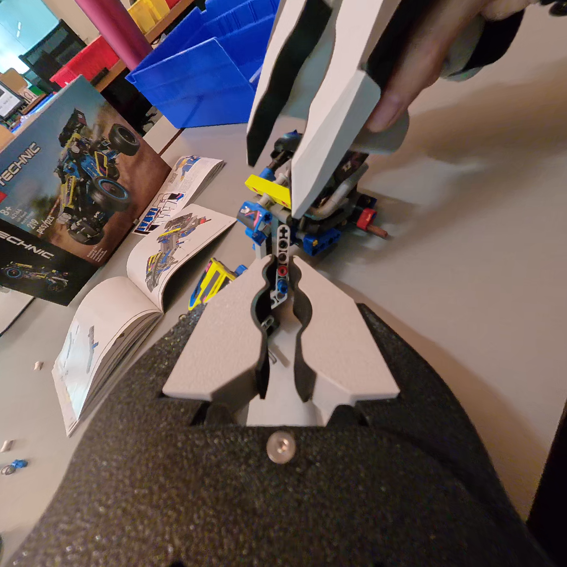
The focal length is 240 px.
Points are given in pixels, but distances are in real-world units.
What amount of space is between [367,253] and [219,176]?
0.248 metres

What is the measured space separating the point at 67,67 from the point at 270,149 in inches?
63.48

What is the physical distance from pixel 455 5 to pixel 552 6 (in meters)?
0.238

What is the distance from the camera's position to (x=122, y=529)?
0.130 feet

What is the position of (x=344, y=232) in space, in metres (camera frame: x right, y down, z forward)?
(0.050, -0.042, 0.196)

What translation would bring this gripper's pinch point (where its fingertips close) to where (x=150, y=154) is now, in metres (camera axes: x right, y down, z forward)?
(-0.200, -0.180, 0.205)

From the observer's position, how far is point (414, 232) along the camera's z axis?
0.170m

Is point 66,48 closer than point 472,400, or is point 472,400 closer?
point 472,400

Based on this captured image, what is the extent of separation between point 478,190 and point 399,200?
49 millimetres

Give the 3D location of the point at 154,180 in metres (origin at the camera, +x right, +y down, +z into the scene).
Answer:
(-0.202, -0.161, 0.371)

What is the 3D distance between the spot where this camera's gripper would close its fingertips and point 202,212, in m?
0.194

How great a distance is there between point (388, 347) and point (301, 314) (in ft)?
0.126

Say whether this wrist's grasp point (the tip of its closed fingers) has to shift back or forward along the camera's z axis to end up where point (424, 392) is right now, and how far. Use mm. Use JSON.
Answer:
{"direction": "back", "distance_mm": 88}

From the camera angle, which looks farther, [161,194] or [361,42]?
[161,194]

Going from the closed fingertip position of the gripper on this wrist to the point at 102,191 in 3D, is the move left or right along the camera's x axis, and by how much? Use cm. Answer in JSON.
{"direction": "left", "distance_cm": 24.7}

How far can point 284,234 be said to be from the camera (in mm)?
142

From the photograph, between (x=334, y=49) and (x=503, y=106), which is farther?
(x=503, y=106)

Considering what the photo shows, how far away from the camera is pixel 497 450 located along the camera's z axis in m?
0.106

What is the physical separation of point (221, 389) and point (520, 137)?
0.252 meters

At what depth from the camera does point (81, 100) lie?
0.287 m

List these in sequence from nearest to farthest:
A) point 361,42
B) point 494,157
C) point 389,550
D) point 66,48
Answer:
point 389,550
point 361,42
point 494,157
point 66,48

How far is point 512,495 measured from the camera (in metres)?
0.098

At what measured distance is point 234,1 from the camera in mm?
414

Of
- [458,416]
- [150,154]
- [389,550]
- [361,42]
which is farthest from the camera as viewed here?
[150,154]

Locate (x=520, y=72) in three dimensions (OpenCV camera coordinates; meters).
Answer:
(0.195, -0.174, 0.196)

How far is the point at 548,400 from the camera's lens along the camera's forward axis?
106 millimetres

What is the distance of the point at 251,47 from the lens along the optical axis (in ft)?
1.493
